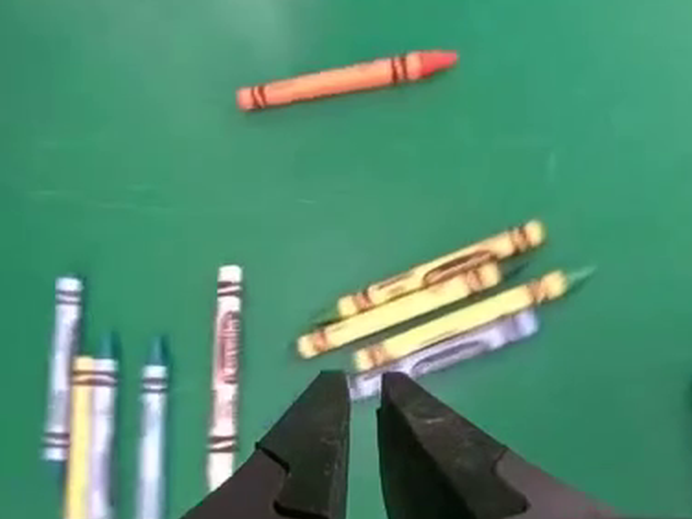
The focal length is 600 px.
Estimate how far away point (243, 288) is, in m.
0.244
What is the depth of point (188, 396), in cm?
24.0
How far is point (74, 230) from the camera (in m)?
0.273
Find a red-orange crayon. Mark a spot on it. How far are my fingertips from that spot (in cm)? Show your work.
Where the fingertips would meet: at (374, 403), depth ≈ 10.9 cm
Red-orange crayon: at (345, 81), depth ≈ 24.8 cm
Forward = object depth - fingertip depth = 24.8 - 10.9 = 13.9 cm
Right of the fingertips ≈ 0.1 cm
Down from the fingertips ≈ -11.0 cm
Total distance = sqrt(forward^2 + right^2 + down^2) = sqrt(13.9^2 + 0.1^2 + (-11.0)^2) = 17.7 cm
